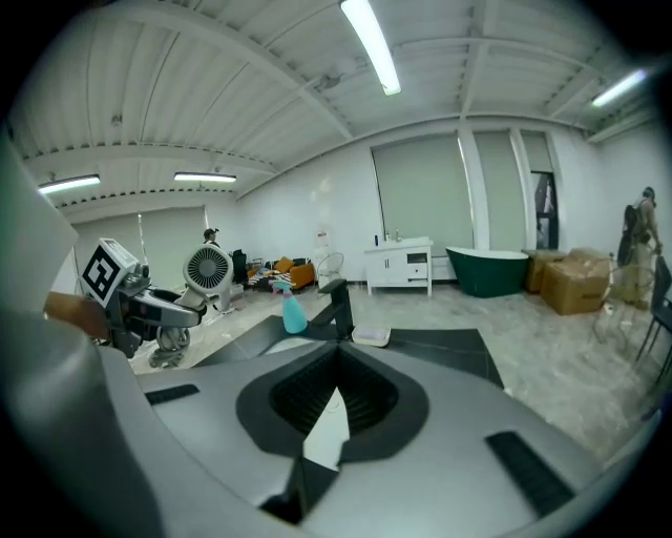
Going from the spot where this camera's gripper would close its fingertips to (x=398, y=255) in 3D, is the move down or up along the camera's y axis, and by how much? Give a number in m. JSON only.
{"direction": "up", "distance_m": 0.192}

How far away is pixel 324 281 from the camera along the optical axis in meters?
2.997

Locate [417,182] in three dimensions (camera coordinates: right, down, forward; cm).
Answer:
(130.8, -138.1, 229.2)

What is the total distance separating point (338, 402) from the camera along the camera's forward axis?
372mm

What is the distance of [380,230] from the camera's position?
8.817 ft

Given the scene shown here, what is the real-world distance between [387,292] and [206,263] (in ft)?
8.311

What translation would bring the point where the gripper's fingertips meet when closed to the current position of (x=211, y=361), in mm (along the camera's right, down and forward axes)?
(-399, 256, 274)

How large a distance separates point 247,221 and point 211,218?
1.003 m

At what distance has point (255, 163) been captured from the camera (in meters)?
2.639

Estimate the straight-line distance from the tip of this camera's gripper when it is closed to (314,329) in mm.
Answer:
468

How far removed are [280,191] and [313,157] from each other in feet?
3.654

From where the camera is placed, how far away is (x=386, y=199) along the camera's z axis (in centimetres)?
258.5

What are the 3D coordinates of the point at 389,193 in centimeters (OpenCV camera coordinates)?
(87.7, -124.4, 254.2)

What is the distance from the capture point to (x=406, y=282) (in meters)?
2.205

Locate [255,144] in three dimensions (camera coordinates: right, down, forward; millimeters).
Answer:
(-1410, -2067, 2132)

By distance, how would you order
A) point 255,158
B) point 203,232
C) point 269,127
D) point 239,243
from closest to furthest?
1. point 269,127
2. point 255,158
3. point 203,232
4. point 239,243

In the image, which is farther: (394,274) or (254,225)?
(254,225)

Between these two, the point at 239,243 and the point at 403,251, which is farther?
the point at 239,243

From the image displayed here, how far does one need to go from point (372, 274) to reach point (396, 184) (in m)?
1.600

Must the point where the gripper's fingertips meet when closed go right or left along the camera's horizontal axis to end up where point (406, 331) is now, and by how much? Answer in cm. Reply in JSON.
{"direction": "right", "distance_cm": 21.2}

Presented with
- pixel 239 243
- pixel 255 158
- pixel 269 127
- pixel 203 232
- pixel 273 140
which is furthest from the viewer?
pixel 239 243

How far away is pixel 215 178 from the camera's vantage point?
86.71 inches

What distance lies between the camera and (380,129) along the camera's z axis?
78.87 inches

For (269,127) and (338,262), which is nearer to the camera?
(269,127)

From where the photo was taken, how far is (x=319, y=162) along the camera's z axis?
2.847 m

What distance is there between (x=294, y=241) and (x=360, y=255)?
1.576 meters

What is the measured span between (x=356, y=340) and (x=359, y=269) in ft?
8.518
